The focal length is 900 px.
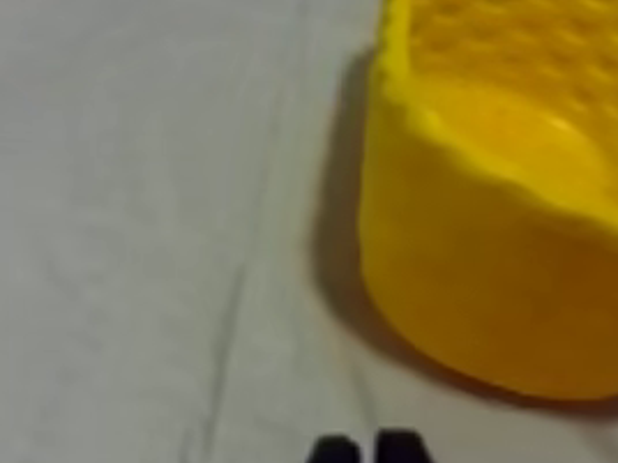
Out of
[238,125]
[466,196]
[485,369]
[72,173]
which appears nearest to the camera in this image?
[466,196]

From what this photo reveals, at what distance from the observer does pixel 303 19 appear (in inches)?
18.84

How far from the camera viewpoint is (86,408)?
290 millimetres

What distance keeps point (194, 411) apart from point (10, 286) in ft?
0.273

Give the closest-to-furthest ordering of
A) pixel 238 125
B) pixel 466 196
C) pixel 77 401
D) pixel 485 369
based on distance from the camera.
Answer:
pixel 466 196, pixel 77 401, pixel 485 369, pixel 238 125

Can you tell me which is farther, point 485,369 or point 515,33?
point 515,33

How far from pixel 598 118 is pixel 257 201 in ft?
0.648

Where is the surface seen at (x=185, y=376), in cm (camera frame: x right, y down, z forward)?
(-4.3, 5.0, 30.8)

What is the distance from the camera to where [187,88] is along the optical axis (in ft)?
1.366

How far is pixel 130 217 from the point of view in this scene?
0.354 m

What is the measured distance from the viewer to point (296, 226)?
1.217ft

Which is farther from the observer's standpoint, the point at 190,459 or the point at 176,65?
the point at 176,65

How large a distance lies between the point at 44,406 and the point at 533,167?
0.267 meters

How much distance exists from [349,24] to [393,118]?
0.231m

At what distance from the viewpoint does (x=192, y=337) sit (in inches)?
12.64

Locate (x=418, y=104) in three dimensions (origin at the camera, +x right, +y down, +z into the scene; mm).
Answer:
(32, -38, 263)

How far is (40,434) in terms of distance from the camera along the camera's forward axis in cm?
28.0

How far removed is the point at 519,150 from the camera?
44.6 centimetres

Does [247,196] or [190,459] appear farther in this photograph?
[247,196]

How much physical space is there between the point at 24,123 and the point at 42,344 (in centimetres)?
11.7

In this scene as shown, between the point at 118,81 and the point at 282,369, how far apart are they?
168 mm

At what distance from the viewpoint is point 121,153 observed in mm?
378

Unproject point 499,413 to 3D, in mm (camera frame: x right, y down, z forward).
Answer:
(71, 69, 329)
